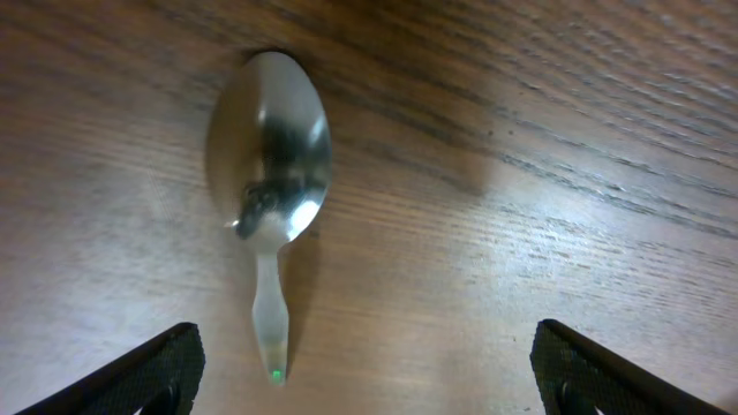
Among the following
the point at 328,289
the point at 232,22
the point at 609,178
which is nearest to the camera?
the point at 232,22

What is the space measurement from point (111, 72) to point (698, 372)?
0.239 m

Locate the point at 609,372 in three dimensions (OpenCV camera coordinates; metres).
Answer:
(0.043, 0.030, 0.067)

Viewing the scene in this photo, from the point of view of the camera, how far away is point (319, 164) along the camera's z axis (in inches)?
3.43

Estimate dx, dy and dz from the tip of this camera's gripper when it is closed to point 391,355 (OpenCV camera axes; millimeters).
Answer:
(10, 26, 55)

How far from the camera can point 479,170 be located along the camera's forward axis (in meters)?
0.096

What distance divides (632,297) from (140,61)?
6.37 inches

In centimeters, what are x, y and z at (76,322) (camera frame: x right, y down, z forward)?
(-10.7, 4.2, 13.5)

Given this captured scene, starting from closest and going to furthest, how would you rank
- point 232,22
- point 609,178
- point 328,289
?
point 232,22 → point 609,178 → point 328,289

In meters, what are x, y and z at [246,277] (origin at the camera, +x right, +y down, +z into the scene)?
(-0.040, 0.022, 0.121)

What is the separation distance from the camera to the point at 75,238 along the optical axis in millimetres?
110

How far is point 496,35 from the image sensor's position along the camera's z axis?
7.6 centimetres

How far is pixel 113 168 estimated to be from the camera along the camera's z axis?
0.313ft

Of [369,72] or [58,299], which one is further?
[58,299]

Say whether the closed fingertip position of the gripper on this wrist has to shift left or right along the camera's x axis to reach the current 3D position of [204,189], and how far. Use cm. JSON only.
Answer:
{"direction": "left", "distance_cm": 4.3}

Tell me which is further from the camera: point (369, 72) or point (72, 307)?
point (72, 307)

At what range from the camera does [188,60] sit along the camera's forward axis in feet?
0.259

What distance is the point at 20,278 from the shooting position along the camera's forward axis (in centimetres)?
12.0

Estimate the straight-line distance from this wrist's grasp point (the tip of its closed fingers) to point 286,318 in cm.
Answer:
3.3

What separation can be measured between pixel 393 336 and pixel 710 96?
11.6 centimetres

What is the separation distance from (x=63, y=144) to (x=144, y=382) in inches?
2.42

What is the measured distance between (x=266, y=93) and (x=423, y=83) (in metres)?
0.034

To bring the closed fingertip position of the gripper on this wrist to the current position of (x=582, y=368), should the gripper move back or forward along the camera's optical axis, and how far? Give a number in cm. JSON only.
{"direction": "back", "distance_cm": 2.1}

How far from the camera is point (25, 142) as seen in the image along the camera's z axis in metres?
0.091

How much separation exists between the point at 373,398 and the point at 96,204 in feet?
0.451

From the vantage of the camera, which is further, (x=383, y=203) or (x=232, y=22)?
(x=383, y=203)

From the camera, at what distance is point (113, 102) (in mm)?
84
